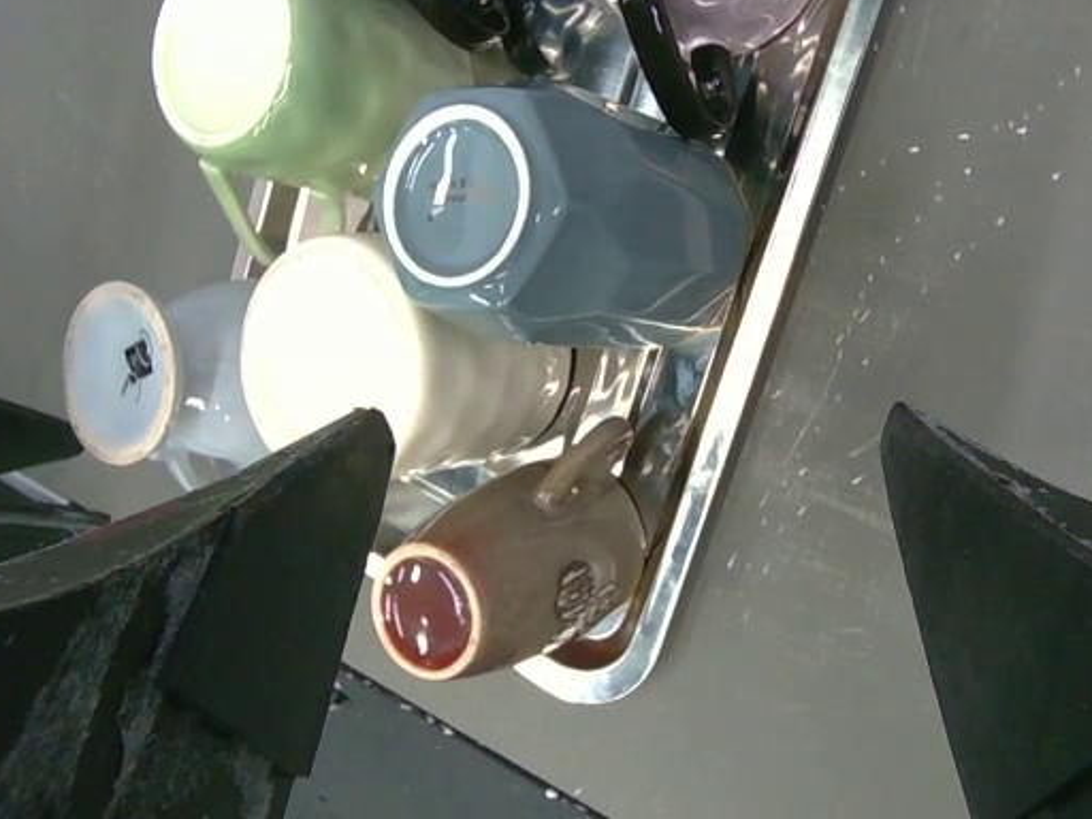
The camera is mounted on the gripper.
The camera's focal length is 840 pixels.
length of the brown mug near (x=536, y=553)	98 mm
lens-to-cream mug near (x=338, y=344) distance	268 mm
the brown mug near (x=536, y=553) width estimate	58 mm
true distance the green mug near (x=295, y=67) to the cream mug near (x=338, y=344)	94 mm
larger camera distance the tray or the brown mug near (x=536, y=553)	the tray
distance from the tray near (x=687, y=397) to the brown mug near (x=536, y=553)	80 mm
